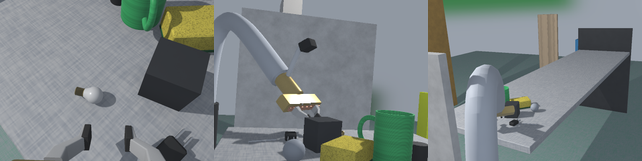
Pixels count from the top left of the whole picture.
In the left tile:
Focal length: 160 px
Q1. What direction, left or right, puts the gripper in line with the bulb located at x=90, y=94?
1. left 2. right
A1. 1

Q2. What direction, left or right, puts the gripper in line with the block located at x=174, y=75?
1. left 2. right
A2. 2

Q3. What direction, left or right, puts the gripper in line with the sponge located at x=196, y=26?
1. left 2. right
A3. 2

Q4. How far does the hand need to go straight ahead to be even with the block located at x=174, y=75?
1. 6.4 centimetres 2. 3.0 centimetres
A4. 2

